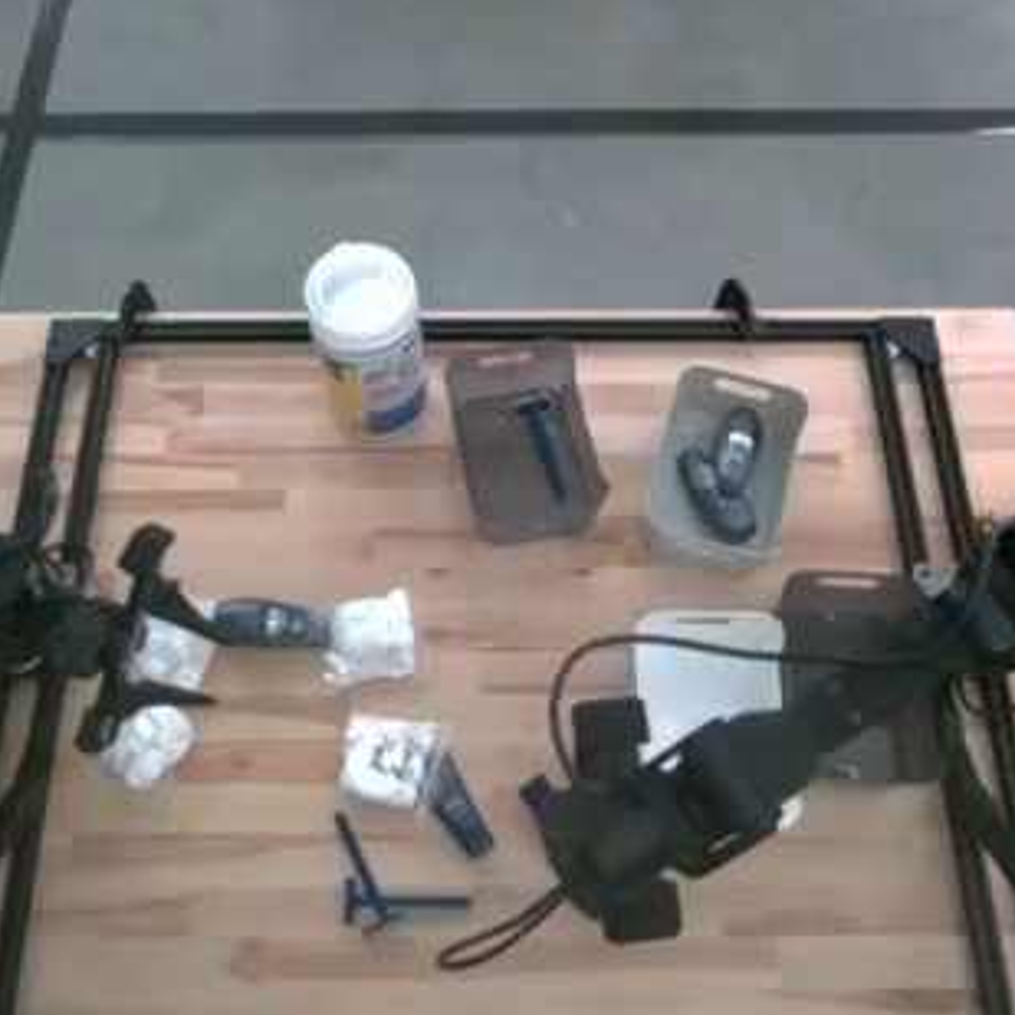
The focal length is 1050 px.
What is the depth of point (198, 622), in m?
0.864
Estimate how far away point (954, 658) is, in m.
0.636
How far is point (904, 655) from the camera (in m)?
0.649
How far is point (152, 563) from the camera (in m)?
0.843
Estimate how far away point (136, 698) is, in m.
0.851
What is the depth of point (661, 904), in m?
0.814
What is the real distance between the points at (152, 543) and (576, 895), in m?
0.422
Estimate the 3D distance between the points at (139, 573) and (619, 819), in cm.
41.9
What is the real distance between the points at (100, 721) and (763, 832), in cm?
51.6
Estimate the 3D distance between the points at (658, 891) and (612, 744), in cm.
11.7
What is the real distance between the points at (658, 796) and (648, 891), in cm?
15.0
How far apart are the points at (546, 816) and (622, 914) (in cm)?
9.8
